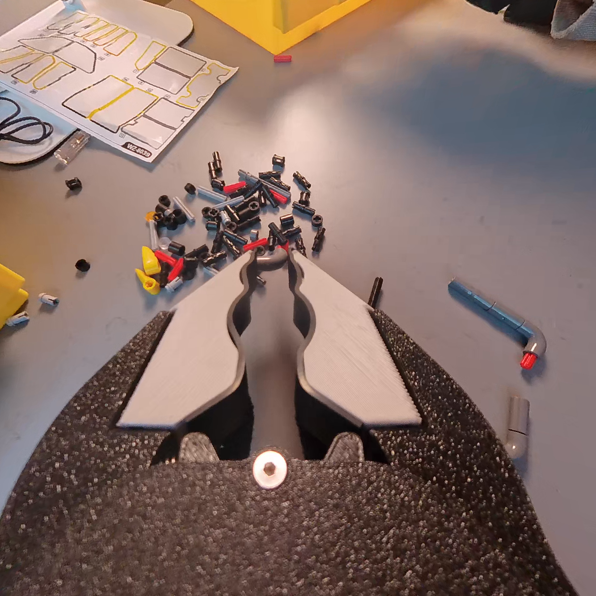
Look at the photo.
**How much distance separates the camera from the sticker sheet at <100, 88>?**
About 22.5 cm.

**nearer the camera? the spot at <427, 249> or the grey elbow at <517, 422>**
The grey elbow at <517, 422>.

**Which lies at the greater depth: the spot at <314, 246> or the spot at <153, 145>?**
The spot at <153, 145>.

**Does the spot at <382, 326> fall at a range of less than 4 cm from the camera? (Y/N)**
N.

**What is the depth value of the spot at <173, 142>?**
About 21.8 cm.

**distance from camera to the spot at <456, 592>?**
About 4.3 cm.

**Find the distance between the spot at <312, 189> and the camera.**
About 20.5 cm.

